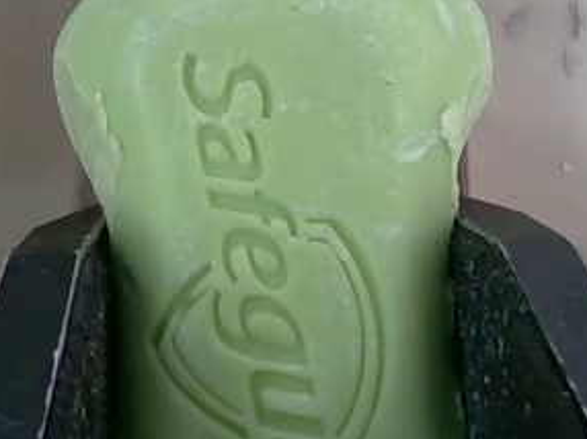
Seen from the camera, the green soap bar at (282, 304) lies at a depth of 7.6 cm.
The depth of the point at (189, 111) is 7.9 cm.
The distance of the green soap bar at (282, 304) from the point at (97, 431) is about 2.0 cm.
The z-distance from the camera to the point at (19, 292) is 6.7 cm.
